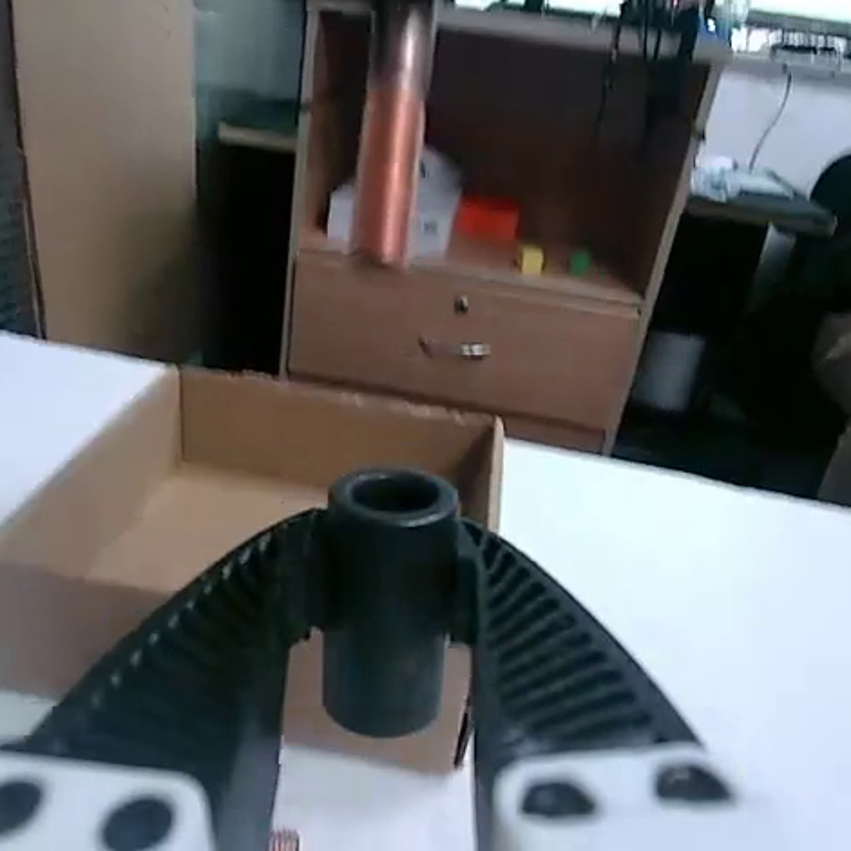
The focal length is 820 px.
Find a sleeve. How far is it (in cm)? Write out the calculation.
Pixel: (395, 600)
Endpoints: (384, 738), (397, 470)
Apparent size = √((397 − 384)² + (738 − 470)²) = 268 px
Physical size ≈ 4.2 cm
Distance = focal length × physical size / apparent size = 820 × 4.2 / 268 = 12.9 cm
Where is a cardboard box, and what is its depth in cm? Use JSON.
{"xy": [58, 600], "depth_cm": 23.1}
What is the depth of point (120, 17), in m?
1.016
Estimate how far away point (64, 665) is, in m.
0.244
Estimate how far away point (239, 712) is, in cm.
8.7
